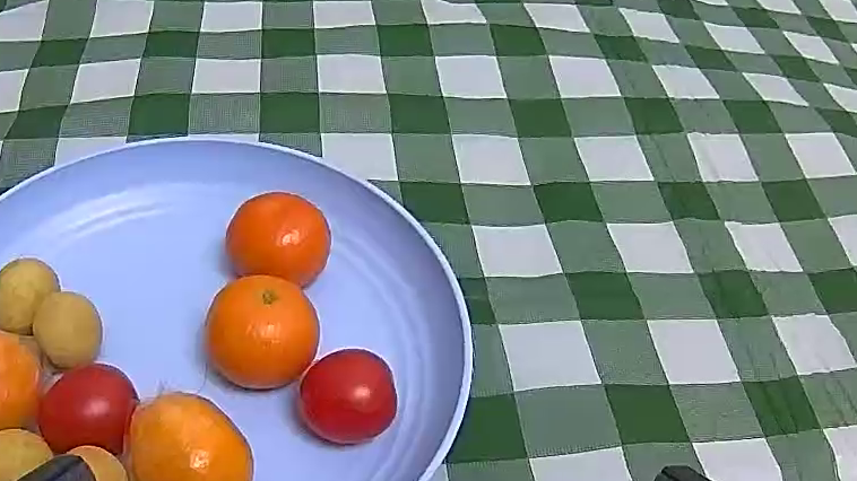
Before the grasp: does the red fruit located at (346,391) fit within a 7.1 cm grip aperture? Return JSON. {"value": true}
Before the grasp: does the orange fruit located at (258,324) fit within a 2 cm grip aperture? Return JSON. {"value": false}
Depth of the blue plate located at (132,222) from the viewer? [cm] Return JSON. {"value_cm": 33.2}
